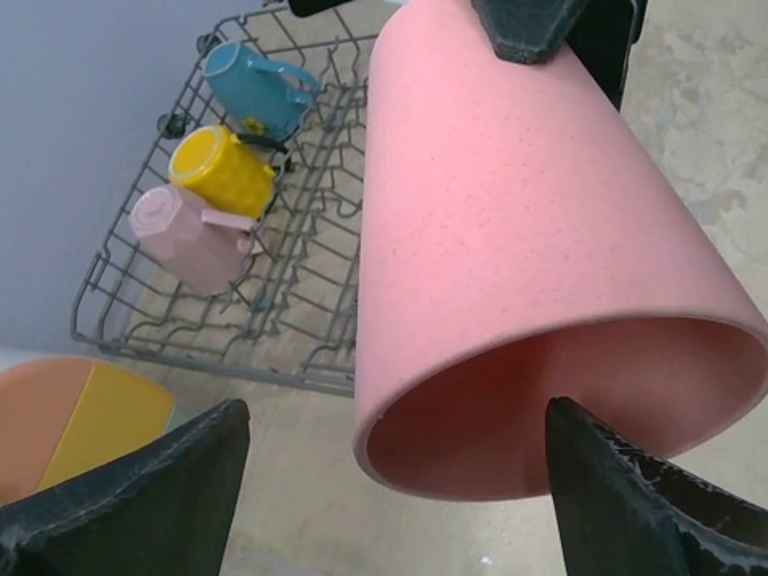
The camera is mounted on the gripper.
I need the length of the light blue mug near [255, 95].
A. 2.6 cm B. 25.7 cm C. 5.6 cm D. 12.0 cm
D.
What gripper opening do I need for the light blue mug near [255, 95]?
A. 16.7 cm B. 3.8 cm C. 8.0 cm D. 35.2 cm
C.
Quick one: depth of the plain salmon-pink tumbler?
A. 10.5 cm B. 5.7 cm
A.
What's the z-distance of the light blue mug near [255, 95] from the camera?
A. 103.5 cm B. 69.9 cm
B.
